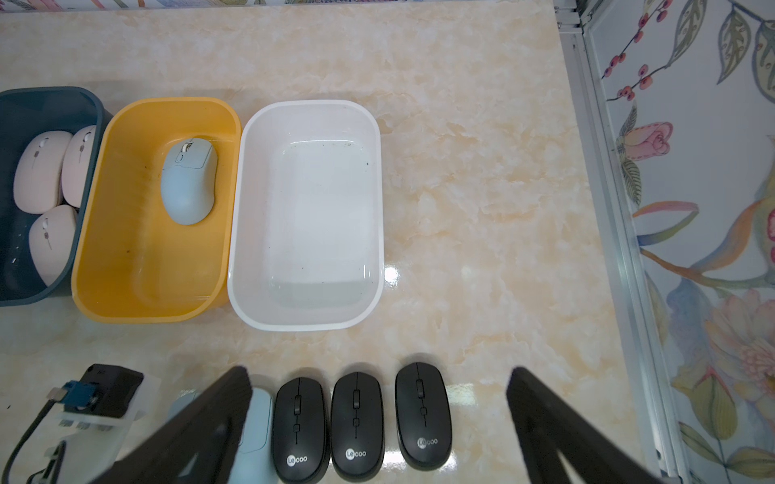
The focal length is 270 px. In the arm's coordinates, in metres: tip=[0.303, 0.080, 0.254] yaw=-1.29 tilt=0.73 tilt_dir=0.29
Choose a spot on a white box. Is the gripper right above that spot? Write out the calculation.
White box: at (310, 210)
Where the gripper would land: (381, 334)
Error right in the picture ≈ -0.096 m
Error up in the picture ≈ 0.145 m
Picture right, in the arm's axes = (cos(yaw), sin(yaw)) = (cos(-1.29), sin(-1.29)) = (0.277, -0.961)
Picture up, in the arm's axes = (-sin(yaw), cos(yaw)) = (0.961, 0.277)
Move = error right × picture right + error up × picture up = -0.096 × (0.277, -0.961) + 0.145 × (0.961, 0.277) = (0.113, 0.132) m
New position = tip + move = (0.303, 0.080) + (0.113, 0.132) = (0.416, 0.212) m
Length of the move = √(0.113² + 0.132²) = 0.174 m
Lined up (within 0.02 m)? 0.174 ≥ 0.02, so no
